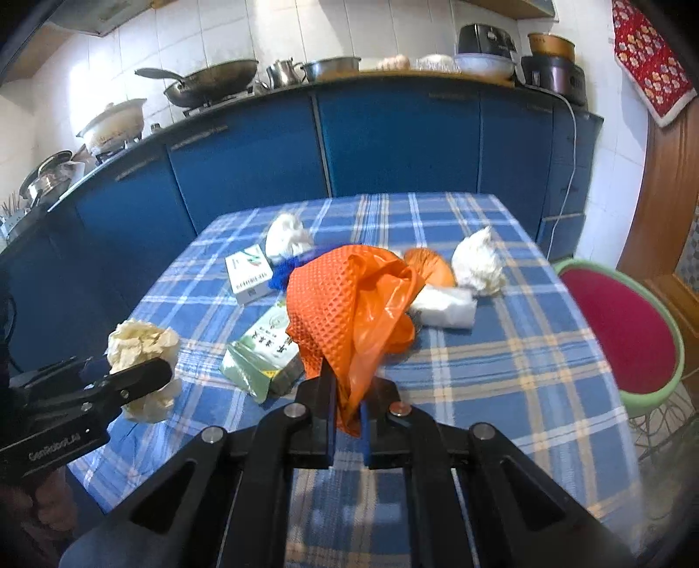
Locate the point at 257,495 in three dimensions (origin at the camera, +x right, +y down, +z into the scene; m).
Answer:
(-0.019, 0.045, 0.043)

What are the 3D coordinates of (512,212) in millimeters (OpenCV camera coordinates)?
(605, -282, 816)

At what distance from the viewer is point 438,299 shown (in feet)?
0.665

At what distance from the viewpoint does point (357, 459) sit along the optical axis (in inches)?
5.67

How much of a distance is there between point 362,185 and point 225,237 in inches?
15.25

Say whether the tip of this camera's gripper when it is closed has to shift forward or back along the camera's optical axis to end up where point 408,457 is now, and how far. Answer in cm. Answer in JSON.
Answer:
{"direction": "back", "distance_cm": 6.6}

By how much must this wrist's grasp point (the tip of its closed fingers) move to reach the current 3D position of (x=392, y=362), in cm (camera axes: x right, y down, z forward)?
(3.4, 1.9, 6.8)

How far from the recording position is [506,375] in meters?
0.167

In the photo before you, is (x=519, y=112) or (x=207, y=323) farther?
(x=519, y=112)

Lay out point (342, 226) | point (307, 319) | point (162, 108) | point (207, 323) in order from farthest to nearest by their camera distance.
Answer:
point (162, 108)
point (342, 226)
point (207, 323)
point (307, 319)

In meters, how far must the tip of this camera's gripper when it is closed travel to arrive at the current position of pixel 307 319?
0.038

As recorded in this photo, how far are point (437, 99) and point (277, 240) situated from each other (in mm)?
592

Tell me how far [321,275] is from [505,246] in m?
0.283

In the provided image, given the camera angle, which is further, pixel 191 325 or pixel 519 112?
pixel 519 112

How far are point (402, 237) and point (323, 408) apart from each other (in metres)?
0.290

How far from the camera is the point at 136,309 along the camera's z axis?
0.312 metres

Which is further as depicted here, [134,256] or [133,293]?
[133,293]

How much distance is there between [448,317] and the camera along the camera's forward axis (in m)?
0.202

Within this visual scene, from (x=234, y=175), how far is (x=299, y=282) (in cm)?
58.7

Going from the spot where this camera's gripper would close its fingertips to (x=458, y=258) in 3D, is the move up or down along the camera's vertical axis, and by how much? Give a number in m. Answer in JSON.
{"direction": "up", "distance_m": 0.065}

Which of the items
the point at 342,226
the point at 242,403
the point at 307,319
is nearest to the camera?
the point at 307,319

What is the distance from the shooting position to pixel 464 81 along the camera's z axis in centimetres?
51.2

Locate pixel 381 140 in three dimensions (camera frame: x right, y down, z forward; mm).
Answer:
(87, -373, 597)

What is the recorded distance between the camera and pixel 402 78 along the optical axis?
498 millimetres

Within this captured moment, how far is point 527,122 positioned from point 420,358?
2.976ft

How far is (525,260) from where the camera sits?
0.872ft

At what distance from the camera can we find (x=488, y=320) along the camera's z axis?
0.211m
